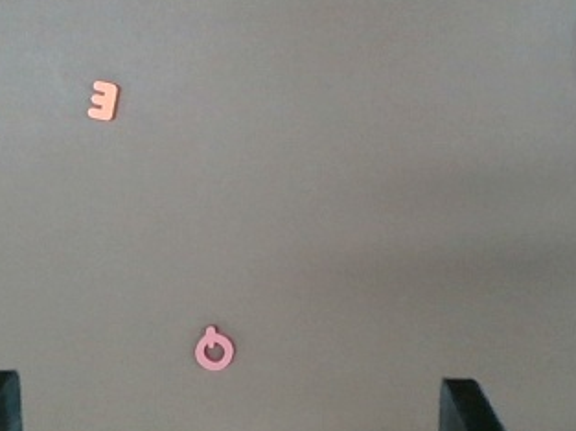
Operator: Looking at this photo, what's the depth of the spot at (48, 52)?
Robot: 598 millimeters
Operator: Looking at this photo, what's the depth of the spot at (87, 94)?
Robot: 604 millimeters
Operator: Looking at this photo, what's the depth of the spot at (240, 319)?
Robot: 639 millimeters
Operator: Looking at this photo, what's the depth of the spot at (72, 317)?
Robot: 636 millimeters
Operator: Looking at this photo, what's the depth of the spot at (573, 337)?
Robot: 648 millimeters
Operator: Looking at this photo, what's the depth of the spot at (81, 37)?
Robot: 597 millimeters
